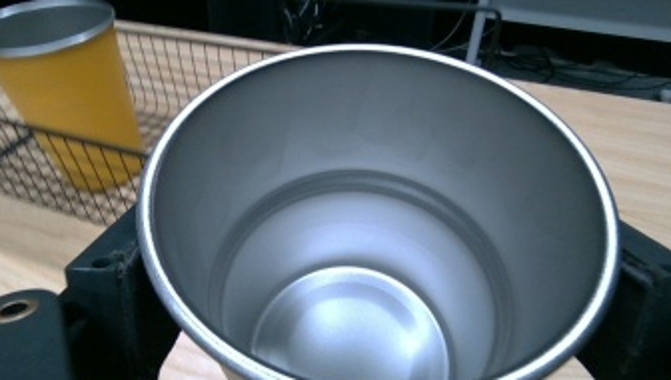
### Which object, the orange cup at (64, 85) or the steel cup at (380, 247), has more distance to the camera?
The orange cup

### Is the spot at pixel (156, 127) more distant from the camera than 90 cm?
No

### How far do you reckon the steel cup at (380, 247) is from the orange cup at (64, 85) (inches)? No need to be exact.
Roughly 9 in

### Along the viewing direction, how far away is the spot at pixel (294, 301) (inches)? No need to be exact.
Roughly 5 in

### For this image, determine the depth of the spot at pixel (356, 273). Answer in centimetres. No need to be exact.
Roughly 12 cm

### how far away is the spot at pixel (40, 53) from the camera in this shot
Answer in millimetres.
Roughly 233 mm

